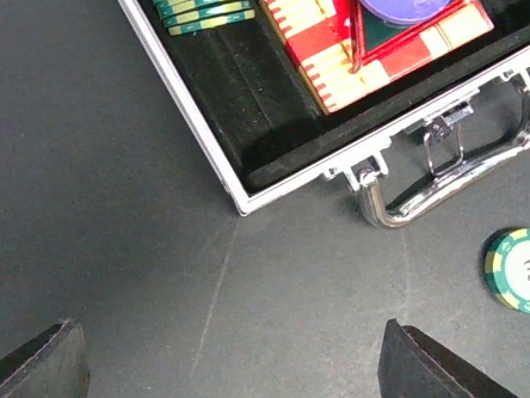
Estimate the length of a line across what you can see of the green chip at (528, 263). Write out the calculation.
Actual span ≈ 3.9 cm
Edge pixels: (528, 228), (528, 313)
Span in pixels = 313 - 228 = 85 px
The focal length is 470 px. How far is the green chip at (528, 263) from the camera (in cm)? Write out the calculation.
Distance = focal length * actual span / span in pixels = 470 * 3.9 / 85 = 21.6 cm
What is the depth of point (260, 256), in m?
0.219
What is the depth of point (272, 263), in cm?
21.9
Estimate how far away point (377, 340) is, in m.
0.216
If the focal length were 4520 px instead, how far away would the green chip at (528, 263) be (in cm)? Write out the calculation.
Distance = focal length * actual span / span in pixels = 4520 * 3.9 / 85 = 207.4 cm
